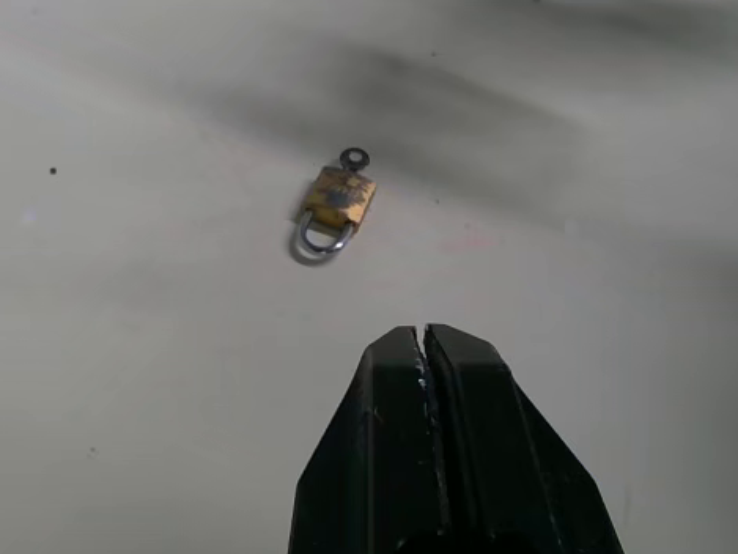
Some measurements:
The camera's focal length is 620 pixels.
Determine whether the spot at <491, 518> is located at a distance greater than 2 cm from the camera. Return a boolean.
true
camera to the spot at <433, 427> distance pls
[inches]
Roughly 2.8 in.
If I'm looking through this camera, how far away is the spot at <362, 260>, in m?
Its depth is about 0.222 m.
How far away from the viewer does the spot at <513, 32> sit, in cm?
Estimated at 32.6 cm.
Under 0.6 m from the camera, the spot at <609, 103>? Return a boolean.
true
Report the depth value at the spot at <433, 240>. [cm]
23.3 cm from the camera.
